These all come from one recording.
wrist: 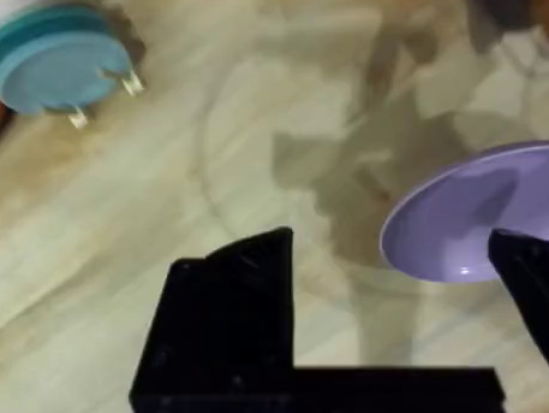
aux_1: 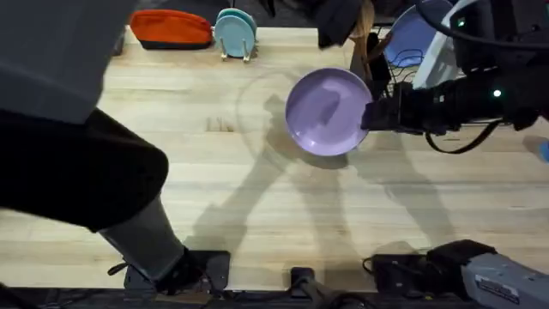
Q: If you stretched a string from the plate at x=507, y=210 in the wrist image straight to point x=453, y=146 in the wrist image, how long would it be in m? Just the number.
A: 0.126
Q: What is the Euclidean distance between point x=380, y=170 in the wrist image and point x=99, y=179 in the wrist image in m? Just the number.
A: 0.301
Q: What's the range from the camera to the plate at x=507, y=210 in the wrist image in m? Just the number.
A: 0.331
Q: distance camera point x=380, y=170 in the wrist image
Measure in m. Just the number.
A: 0.451
